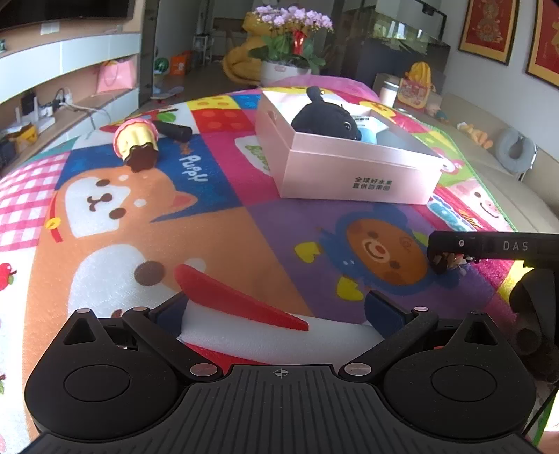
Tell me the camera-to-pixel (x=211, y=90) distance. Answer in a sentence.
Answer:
The z-distance from the camera to pixel (x=211, y=90) is 102.3 in.
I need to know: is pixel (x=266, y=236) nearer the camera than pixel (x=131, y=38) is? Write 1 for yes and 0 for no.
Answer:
1
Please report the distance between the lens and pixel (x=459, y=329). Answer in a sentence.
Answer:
Measured from the camera, pixel (x=459, y=329) is 2.8 in away.
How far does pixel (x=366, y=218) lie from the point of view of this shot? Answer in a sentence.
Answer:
Pixel (x=366, y=218) appears at a camera distance of 10.1 in.
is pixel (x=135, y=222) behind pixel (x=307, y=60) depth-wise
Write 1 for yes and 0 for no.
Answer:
0
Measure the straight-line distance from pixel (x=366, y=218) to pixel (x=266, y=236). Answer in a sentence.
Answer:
Taking depth into account, pixel (x=366, y=218) and pixel (x=266, y=236) are 4.3 in apart.
